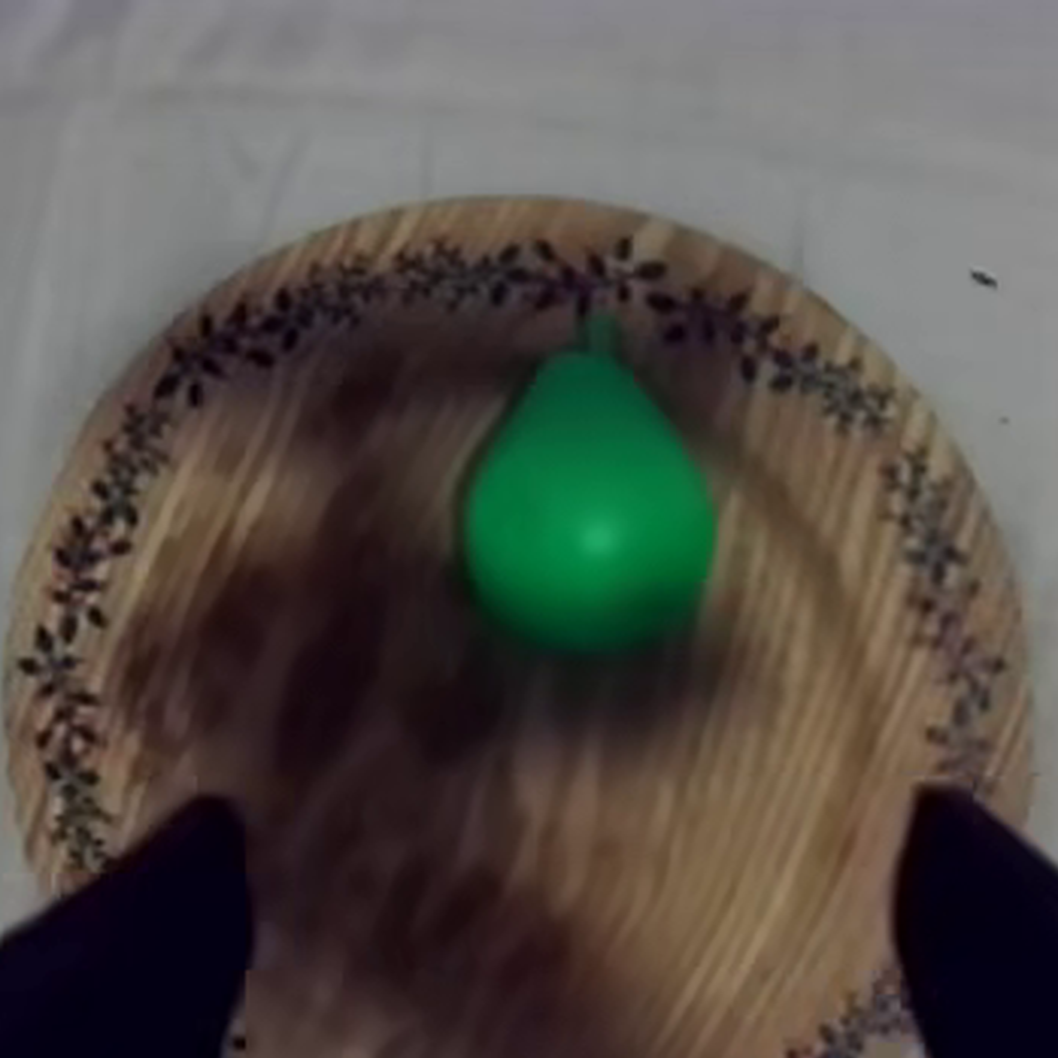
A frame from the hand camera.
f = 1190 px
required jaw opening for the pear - 6.2 cm
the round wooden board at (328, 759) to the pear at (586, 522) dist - 11.7 cm
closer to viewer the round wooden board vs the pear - The pear
